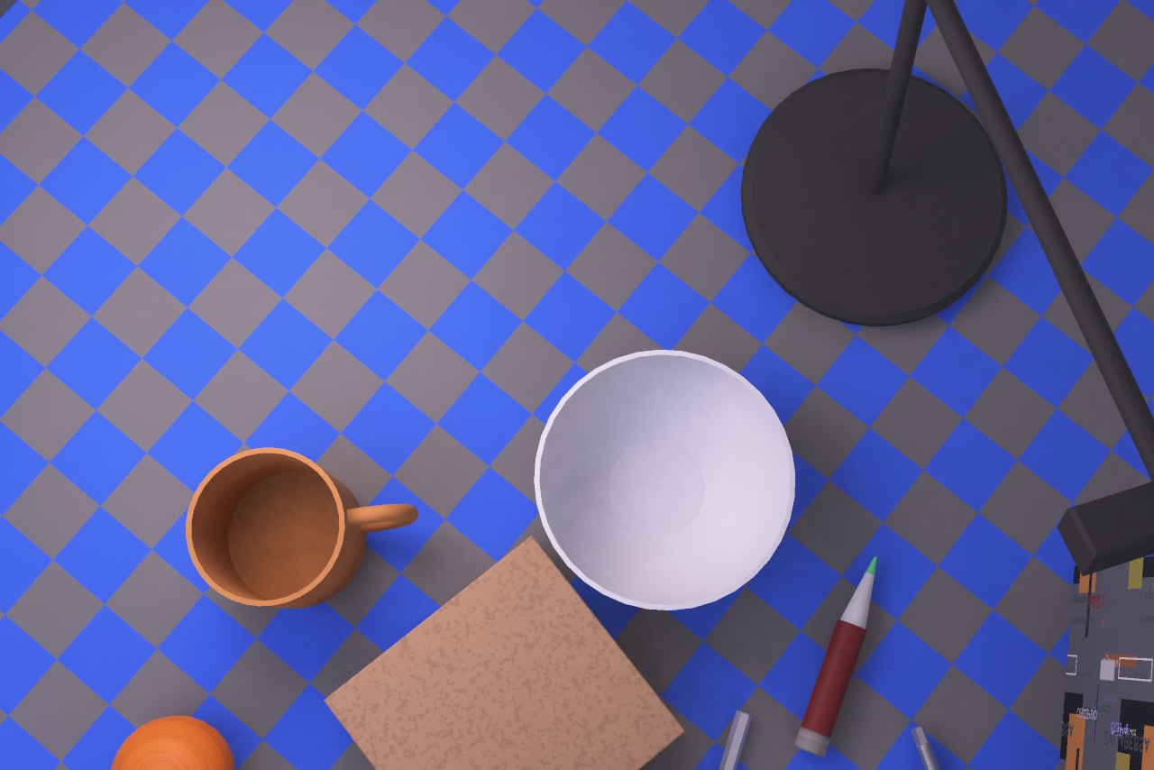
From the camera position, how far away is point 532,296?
0.874m

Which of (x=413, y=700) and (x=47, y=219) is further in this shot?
(x=47, y=219)

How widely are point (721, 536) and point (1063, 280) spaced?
0.920 feet

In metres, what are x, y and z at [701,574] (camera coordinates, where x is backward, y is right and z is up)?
(-0.821, 0.074, -0.113)

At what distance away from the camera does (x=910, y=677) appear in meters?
0.837

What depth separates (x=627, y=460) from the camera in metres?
0.853

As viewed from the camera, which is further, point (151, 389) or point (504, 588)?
point (151, 389)

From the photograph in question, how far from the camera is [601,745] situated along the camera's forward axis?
762mm

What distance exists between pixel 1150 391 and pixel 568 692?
1.368 feet

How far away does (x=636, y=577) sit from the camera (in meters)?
0.822

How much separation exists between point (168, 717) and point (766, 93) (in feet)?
1.754

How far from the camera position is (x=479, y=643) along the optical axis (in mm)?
771

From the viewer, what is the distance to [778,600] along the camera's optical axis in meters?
0.844

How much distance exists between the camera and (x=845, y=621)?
82.6cm

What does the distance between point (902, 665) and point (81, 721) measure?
49.5 centimetres

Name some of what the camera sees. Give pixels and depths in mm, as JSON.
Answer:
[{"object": "box", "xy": [507, 684], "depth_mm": 767}, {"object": "mug", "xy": [280, 529], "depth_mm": 841}]

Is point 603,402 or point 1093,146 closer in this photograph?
point 603,402

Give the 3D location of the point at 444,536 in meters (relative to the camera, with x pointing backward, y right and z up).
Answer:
(-0.846, -0.082, -0.093)
